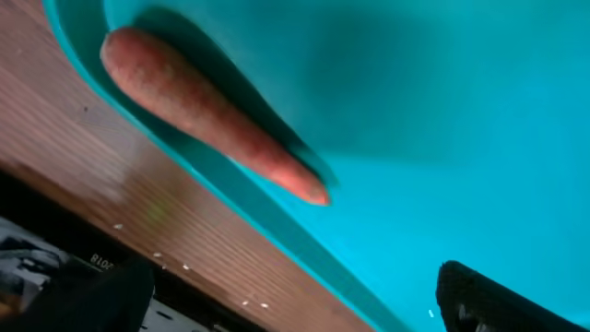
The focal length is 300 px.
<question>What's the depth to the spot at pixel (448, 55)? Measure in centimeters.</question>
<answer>12.4 cm, roughly.</answer>
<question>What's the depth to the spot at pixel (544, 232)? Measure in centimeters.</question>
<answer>18.0 cm, roughly.</answer>
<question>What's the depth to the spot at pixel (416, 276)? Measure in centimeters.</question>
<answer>22.0 cm, roughly.</answer>
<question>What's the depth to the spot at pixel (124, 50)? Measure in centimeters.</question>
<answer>11.6 cm, roughly.</answer>
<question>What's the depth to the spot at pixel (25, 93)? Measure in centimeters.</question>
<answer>16.0 cm, roughly.</answer>
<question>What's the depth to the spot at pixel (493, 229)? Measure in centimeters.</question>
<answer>18.2 cm, roughly.</answer>
